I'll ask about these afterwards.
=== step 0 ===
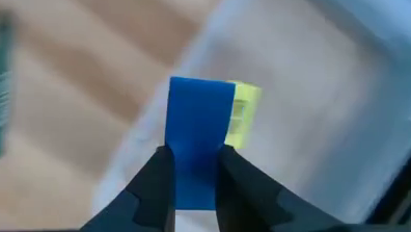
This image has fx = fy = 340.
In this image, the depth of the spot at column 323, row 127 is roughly 25 cm.
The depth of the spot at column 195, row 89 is 10 cm.
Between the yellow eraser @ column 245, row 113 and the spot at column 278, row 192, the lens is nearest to the spot at column 278, row 192.
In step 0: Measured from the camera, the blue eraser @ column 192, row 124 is 10 cm away.
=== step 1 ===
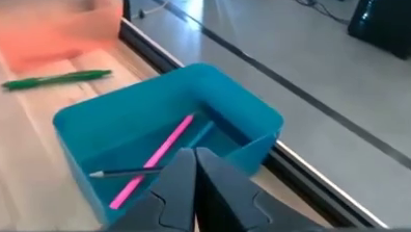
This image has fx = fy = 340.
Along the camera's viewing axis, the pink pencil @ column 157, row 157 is 35 cm out.
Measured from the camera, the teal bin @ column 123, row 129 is 36 cm away.
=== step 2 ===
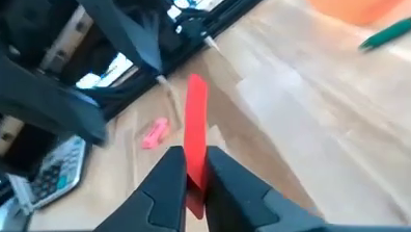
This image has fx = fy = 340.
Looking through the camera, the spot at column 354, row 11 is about 37 cm away.
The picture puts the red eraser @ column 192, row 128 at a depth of 11 cm.
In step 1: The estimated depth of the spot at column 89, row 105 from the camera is 31 cm.
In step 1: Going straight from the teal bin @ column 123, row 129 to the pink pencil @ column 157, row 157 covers 5 cm.
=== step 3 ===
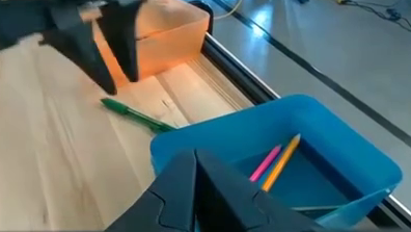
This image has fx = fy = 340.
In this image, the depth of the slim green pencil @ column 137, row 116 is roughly 41 cm.
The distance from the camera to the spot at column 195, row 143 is 33 cm.
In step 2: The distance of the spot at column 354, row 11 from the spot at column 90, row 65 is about 31 cm.
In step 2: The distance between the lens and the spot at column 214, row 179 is 9 cm.
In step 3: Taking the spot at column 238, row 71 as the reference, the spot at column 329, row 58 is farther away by 188 cm.
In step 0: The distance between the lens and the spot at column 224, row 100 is 10 cm.
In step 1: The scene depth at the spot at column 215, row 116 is 39 cm.
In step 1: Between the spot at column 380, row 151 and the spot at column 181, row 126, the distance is 163 cm.
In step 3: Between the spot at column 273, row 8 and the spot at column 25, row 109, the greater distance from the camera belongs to the spot at column 273, row 8.
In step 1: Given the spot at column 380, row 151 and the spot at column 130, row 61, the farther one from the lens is the spot at column 380, row 151.
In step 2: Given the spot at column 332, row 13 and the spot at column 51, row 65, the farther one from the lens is the spot at column 332, row 13.
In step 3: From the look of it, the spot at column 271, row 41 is 250 cm from the camera.
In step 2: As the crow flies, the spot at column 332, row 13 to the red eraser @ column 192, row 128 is 36 cm.
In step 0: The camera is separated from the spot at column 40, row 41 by 19 cm.
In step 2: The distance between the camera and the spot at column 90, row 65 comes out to 17 cm.
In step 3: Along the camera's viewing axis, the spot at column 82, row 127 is 38 cm out.
